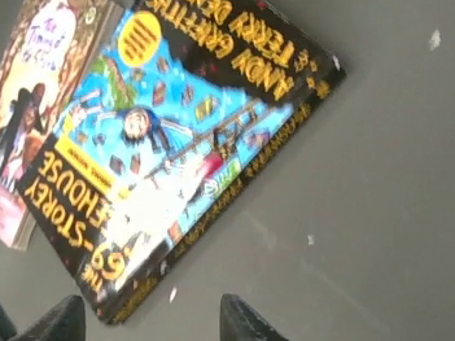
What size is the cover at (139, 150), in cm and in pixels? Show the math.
Actual size ≈ 19.4 cm
Edge pixels: (57, 252), (261, 0)
Size in the image = √((261 − 57)² + (252 − 0)²) = 324 px
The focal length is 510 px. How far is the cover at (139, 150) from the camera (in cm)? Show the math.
Depth = focal length × actual size / size in the image = 510 × 19.4 / 324 = 30.5 cm
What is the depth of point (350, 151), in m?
0.246
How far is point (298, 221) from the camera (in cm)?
25.8
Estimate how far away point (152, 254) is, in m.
0.293
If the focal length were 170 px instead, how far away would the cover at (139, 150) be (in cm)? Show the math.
Depth = focal length × actual size / size in the image = 170 × 19.4 / 324 = 10.2 cm
